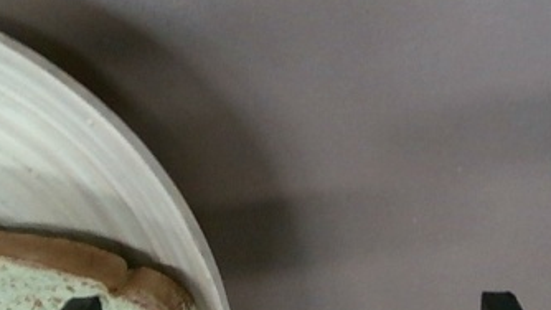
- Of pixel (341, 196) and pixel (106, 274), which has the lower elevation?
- pixel (341, 196)
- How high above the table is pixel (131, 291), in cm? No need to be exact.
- 4 cm
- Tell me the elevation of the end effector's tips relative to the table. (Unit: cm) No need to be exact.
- 10 cm
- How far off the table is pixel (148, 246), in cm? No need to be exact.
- 2 cm
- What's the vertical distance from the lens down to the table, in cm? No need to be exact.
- 25 cm
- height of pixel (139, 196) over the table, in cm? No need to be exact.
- 3 cm
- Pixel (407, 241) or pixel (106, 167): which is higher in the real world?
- pixel (106, 167)
